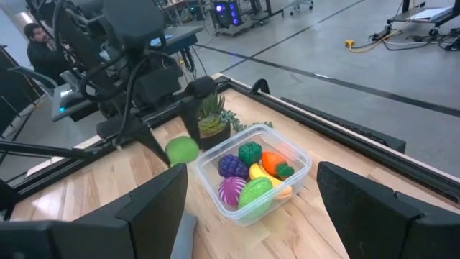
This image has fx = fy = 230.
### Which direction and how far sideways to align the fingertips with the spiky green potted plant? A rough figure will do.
5 centimetres to the left.

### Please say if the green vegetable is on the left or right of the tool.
Left.

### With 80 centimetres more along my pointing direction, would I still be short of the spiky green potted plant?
No.

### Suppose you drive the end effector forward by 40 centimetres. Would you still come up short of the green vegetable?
No.

